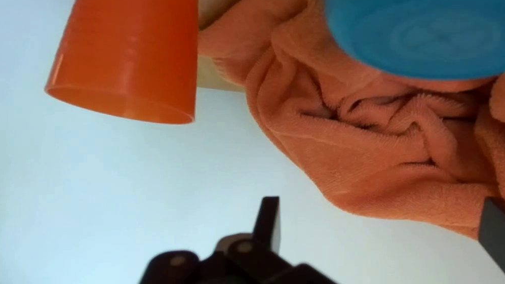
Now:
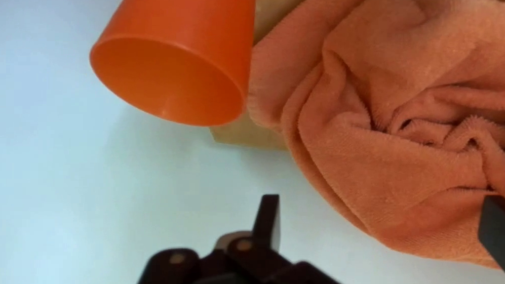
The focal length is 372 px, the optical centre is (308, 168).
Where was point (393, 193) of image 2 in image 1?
[341, 170]
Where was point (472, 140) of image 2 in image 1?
[414, 123]
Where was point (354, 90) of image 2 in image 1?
[307, 74]
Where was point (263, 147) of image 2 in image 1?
[240, 91]
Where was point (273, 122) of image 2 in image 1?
[238, 83]
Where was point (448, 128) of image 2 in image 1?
[394, 108]
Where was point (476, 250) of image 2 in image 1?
[412, 215]
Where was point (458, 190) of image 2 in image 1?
[399, 166]
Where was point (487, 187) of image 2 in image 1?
[428, 160]
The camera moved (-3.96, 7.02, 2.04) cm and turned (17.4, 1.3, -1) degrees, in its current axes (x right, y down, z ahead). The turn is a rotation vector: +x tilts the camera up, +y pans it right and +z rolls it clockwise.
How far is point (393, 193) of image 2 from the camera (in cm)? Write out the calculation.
Same point in image 1: (341, 170)
Lens distortion: small
Corrected for the turn = (341, 170) rotated by (-17.4, -1.3, 1) degrees = (333, 287)
Parallax in y = 287 − 193 = 94 px
Pixels from centre = 287 − 168 = 119 px
Depth = (focal length × move down − pixels from centre × move ahead) / parallax = (372 × 7.02 − 119 × 2.04) / 94 = (2611.44 − 242.76) / 94 = 2368.68 / 94 = 25.2 cm
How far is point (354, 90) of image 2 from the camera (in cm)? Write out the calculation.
Same point in image 1: (307, 74)
Lens distortion: small
Corrected for the turn = (307, 74) rotated by (-17.4, -1.3, 1) degrees = (299, 189)
Parallax in y = 189 − 90 = 99 px
Pixels from centre = 189 − 168 = 21 px
Depth = (focal length × move down − pixels from centre × move ahead) / parallax = (372 × 7.02 − 21 × 2.04) / 99 = (2611.44 − 42.84) / 99 = 2568.6 / 99 = 25.9 cm
